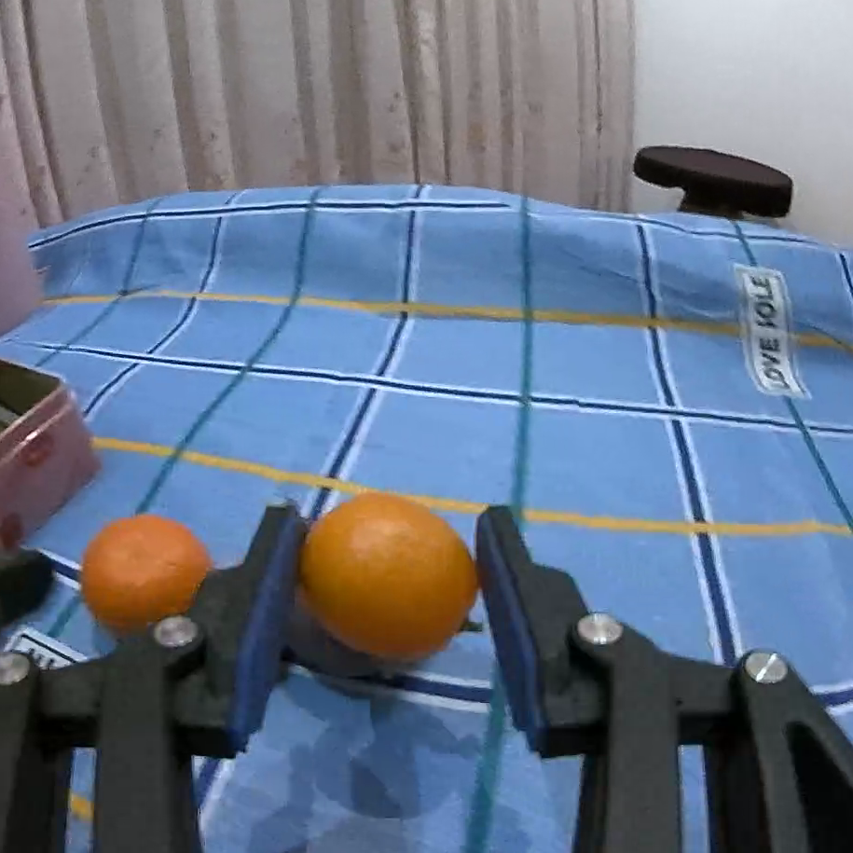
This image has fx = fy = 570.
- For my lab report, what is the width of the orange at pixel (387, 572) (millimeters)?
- Around 37 millimetres.
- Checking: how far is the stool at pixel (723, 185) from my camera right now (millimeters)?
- Around 1581 millimetres.
